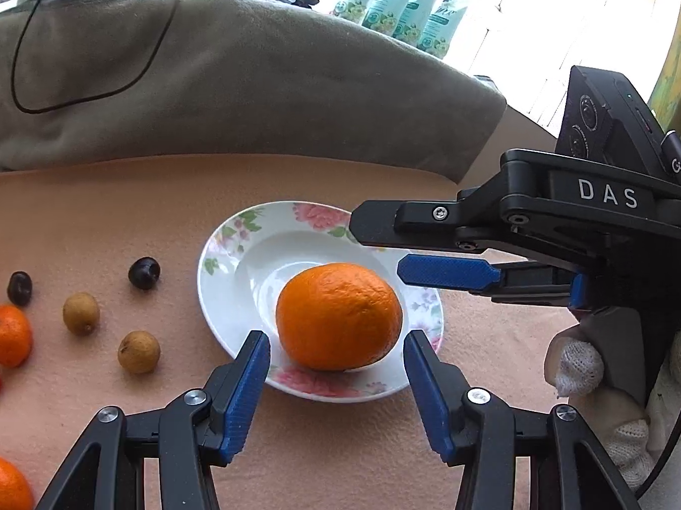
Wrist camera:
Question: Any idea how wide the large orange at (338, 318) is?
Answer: 2.6 in

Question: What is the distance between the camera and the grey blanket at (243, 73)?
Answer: 9.8 in

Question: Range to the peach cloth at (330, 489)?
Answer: 5.3 in

